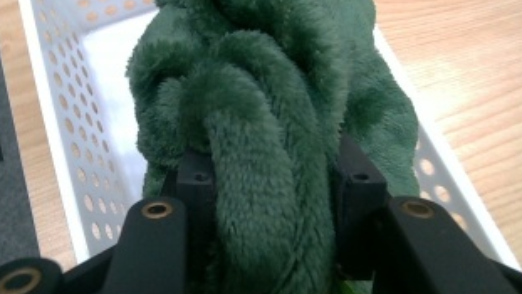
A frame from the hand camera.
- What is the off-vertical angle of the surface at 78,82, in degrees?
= 3
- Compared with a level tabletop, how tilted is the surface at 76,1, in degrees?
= 87
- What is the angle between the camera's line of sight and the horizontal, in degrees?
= 75
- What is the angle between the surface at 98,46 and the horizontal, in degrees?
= 4
